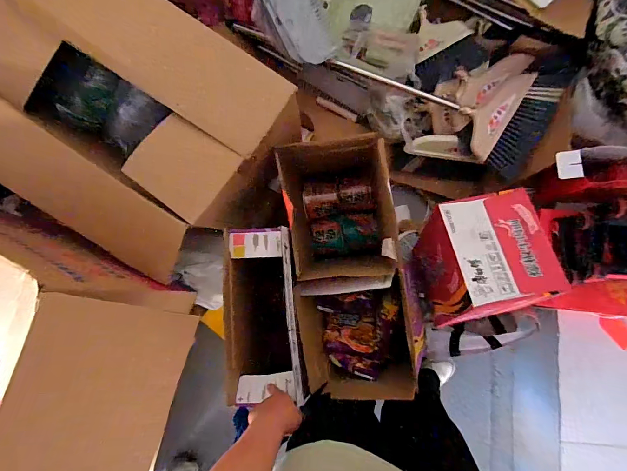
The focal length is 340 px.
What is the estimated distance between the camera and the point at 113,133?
79.8cm

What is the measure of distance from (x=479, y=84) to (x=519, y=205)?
1.276 ft

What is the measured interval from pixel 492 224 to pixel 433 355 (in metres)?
0.530

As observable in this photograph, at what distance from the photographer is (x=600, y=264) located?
0.808 m

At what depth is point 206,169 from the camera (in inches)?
29.30

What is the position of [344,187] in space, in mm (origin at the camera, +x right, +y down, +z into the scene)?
(95, -149, 1055)

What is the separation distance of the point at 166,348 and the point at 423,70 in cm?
101.2

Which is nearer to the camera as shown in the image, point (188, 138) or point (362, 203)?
point (188, 138)

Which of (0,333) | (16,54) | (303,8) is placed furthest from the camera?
(303,8)

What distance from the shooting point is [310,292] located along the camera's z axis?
771 millimetres

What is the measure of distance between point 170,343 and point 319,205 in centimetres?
56.8

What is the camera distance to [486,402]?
1.152m

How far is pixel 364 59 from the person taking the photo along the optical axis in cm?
99.5

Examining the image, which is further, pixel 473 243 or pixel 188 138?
pixel 473 243

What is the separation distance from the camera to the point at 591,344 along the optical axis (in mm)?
946

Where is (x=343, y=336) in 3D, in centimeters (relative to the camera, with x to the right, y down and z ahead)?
(7.5, 25.4, 85.8)

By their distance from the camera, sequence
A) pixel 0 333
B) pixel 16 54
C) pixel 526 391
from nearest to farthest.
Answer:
1. pixel 0 333
2. pixel 16 54
3. pixel 526 391

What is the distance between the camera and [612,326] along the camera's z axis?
92.9 cm

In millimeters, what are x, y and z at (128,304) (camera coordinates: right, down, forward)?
(-364, 134, 668)

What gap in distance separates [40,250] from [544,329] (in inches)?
49.63

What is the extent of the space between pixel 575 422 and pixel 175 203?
1194 mm

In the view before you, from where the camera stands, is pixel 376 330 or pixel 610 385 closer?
pixel 376 330

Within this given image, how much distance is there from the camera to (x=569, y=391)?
0.944 metres
